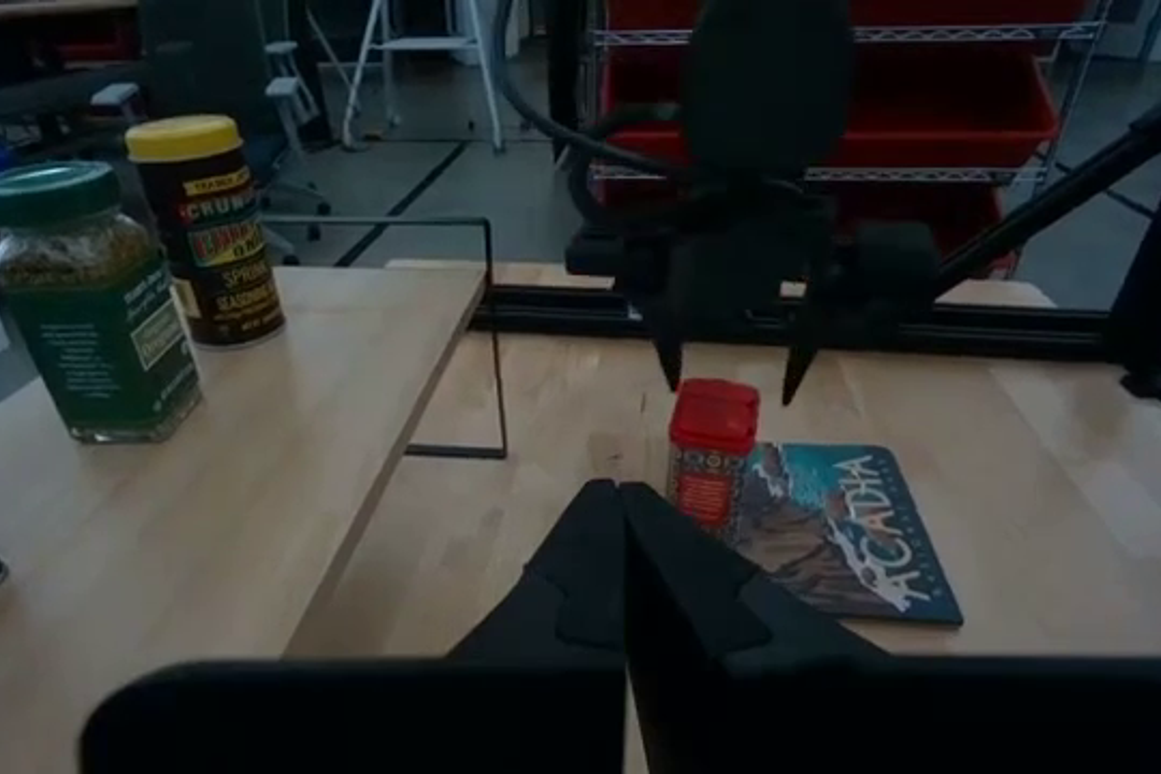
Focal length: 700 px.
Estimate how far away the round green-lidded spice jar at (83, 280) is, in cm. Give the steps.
True span ≈ 11.1 cm
Edge pixels: (41, 166), (143, 440)
Span in pixels = √((143 - 41)² + (440 - 166)²) = 292 px
Distance = focal length × true span / span in pixels = 700 × 11.1 / 292 = 26.6 cm
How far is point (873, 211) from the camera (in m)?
2.00
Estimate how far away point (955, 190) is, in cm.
190.6
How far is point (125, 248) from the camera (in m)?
0.27
